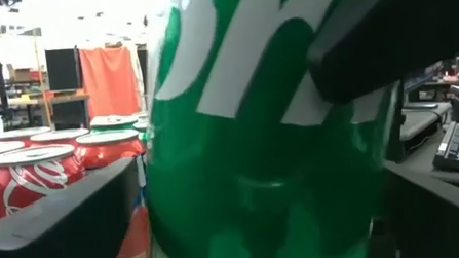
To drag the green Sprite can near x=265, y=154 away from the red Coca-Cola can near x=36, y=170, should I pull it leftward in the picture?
no

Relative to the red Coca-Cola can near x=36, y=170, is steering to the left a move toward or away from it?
toward

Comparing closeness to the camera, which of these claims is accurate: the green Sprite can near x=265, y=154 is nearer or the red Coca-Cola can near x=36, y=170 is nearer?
the green Sprite can is nearer

